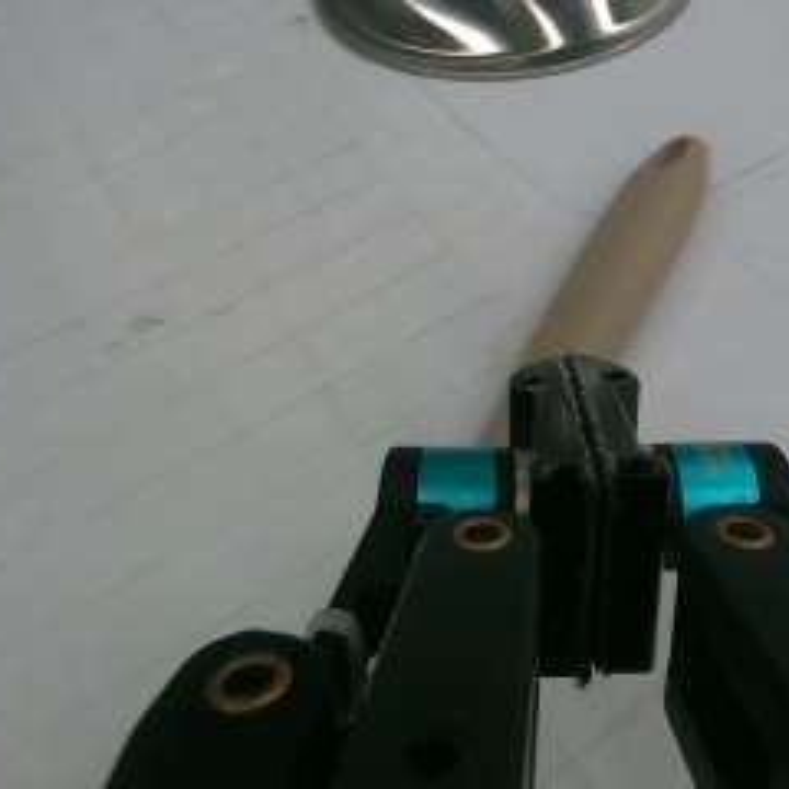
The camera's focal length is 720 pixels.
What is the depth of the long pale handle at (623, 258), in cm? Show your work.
Real size ≈ 2.2 cm
Edge pixels: (588, 238), (662, 281)
Size in pixels = √((662 − 588)² + (281 − 238)²) = 86 px
Depth = focal length × real size ÷ size in pixels = 720 × 2.2 ÷ 86 = 18.4 cm
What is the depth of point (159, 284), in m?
0.194
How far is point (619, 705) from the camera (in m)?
0.129
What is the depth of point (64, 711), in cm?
13.4
